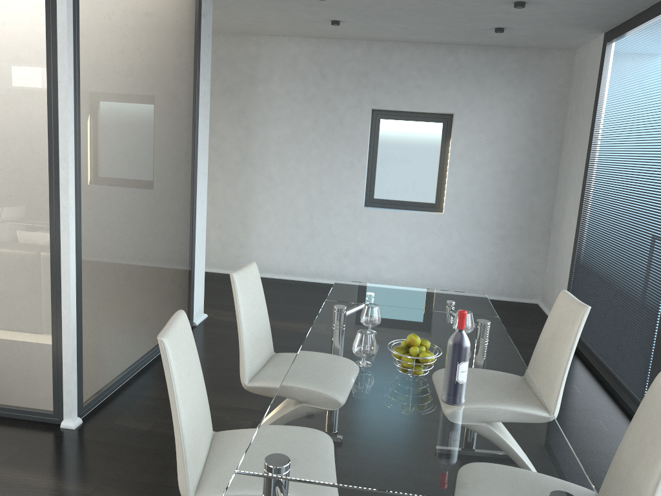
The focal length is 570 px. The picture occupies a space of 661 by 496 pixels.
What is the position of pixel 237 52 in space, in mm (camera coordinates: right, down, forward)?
(-1032, -2160, 6333)

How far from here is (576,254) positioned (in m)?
5.26

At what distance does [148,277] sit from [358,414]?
2.45 m

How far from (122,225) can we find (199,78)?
1594mm

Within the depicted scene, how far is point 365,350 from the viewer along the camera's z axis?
221 cm

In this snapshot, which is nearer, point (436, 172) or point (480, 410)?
point (480, 410)

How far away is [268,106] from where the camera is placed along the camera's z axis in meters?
6.39

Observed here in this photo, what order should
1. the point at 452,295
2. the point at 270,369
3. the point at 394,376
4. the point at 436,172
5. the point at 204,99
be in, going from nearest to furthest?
the point at 394,376, the point at 270,369, the point at 452,295, the point at 204,99, the point at 436,172

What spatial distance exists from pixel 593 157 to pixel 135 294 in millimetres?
3941

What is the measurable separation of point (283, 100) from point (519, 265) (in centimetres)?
319

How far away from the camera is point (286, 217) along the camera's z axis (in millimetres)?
6576

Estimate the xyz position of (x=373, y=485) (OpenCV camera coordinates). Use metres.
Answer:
(0.11, 0.61, 1.46)

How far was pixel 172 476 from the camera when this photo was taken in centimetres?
269

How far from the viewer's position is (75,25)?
278cm

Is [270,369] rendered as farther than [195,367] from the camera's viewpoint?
Yes

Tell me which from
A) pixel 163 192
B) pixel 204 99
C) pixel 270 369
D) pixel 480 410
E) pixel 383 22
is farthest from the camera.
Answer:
pixel 383 22

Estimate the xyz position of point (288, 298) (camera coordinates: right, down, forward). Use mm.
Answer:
(-435, 515, 5888)

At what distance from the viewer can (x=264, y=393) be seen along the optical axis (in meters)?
2.67

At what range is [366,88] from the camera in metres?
6.22

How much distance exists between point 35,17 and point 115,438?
213 centimetres

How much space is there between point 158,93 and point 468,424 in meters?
2.97

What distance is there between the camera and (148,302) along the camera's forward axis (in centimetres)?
391

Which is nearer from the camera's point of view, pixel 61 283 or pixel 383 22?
pixel 61 283
